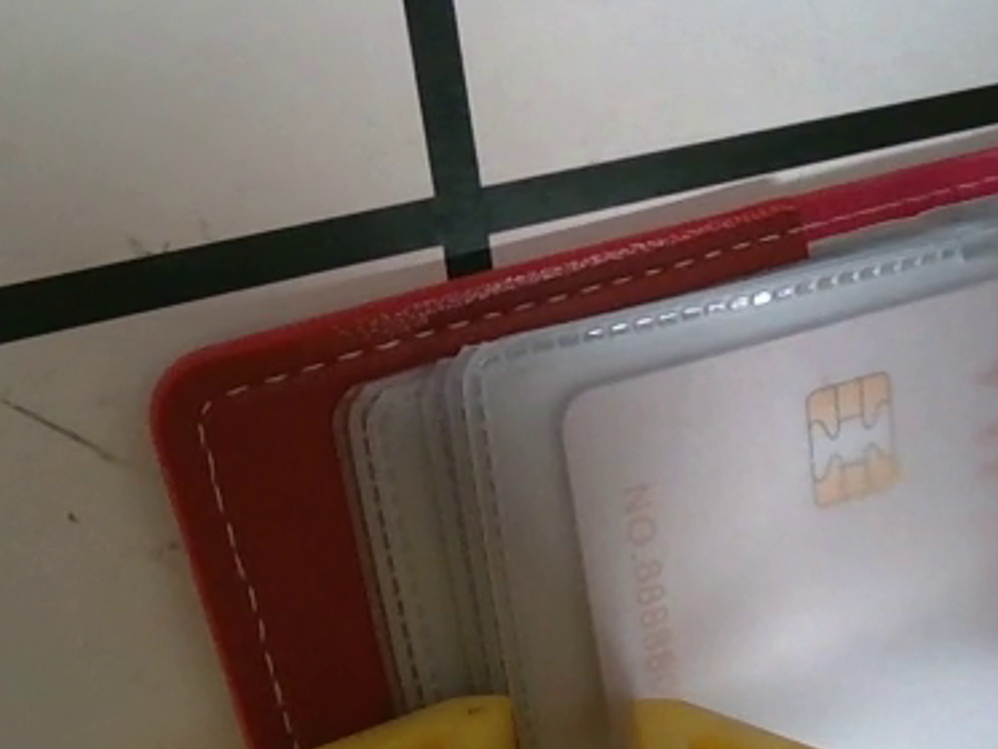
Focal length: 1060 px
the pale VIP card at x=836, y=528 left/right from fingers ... Right: 25mm
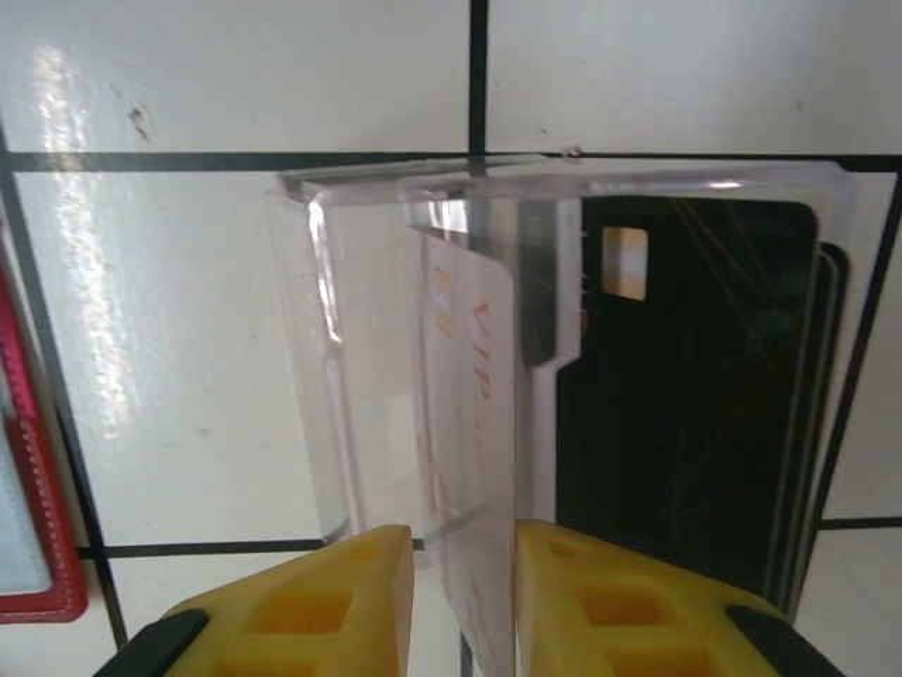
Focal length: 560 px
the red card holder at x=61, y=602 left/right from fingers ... Left: 104mm
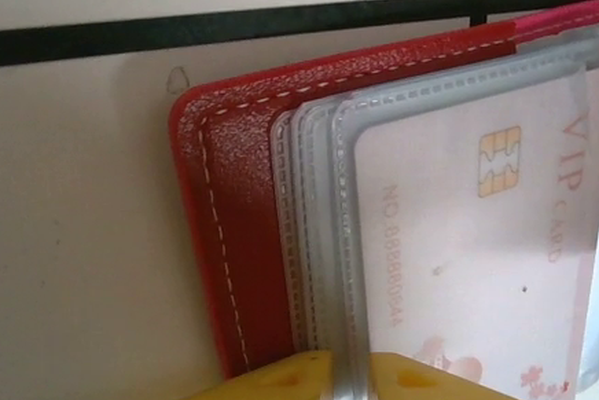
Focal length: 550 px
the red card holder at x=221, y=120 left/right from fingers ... Left: 17mm
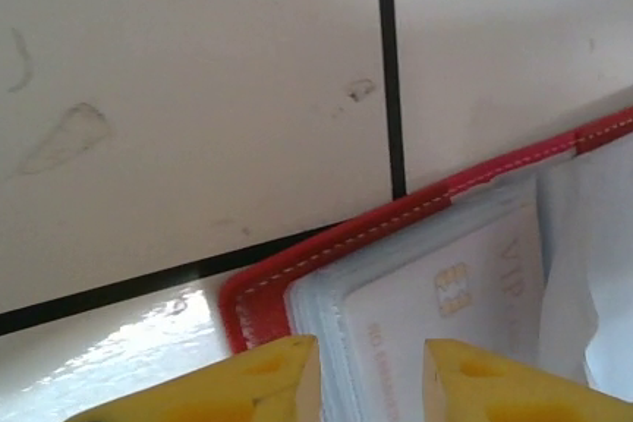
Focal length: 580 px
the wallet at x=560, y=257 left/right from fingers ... Right: 51mm
